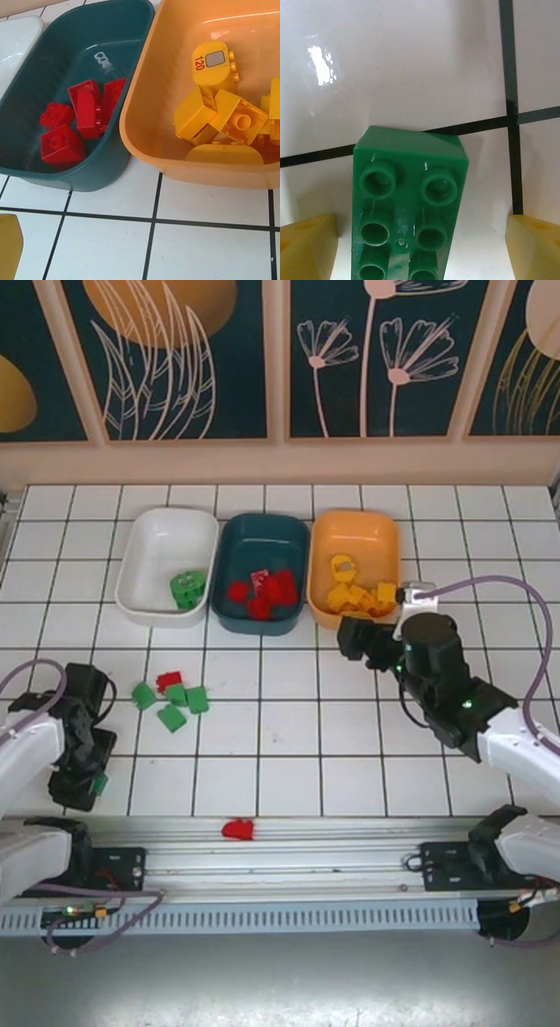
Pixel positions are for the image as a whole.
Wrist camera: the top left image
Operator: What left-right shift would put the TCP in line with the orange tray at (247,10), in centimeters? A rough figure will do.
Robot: 12cm to the right
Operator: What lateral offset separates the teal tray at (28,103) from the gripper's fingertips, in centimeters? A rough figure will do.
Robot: 15cm to the left
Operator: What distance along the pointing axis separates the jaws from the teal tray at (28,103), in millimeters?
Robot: about 283mm
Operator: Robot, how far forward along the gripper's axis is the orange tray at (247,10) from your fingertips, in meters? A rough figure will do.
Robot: about 0.32m
